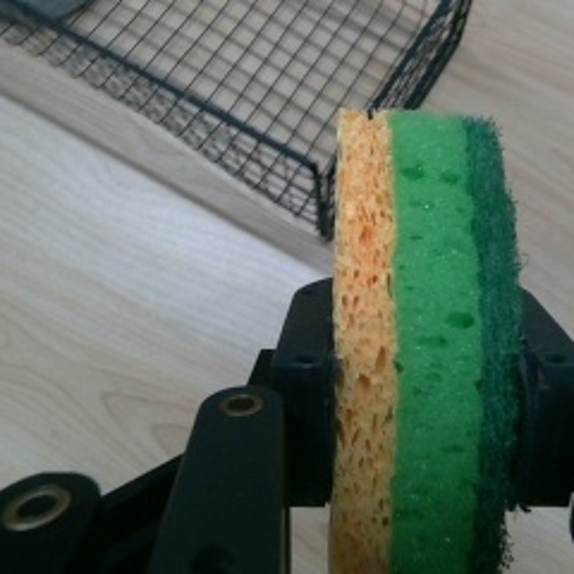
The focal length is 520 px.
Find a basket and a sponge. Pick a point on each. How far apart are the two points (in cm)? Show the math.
Basket: pixel (240, 70), depth ≈ 28.7 cm
Sponge: pixel (426, 292), depth ≈ 7.4 cm
Difference across the image ≈ 14.3 cm
Depth difference = 28.7 - 7.4 = 21.3 cm
Distance = sqrt(difference across the image^2 + depth difference^2) = sqrt(14.3^2 + 21.3^2) = 25.7 cm
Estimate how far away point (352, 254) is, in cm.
7.9
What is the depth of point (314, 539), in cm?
23.3
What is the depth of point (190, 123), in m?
0.28
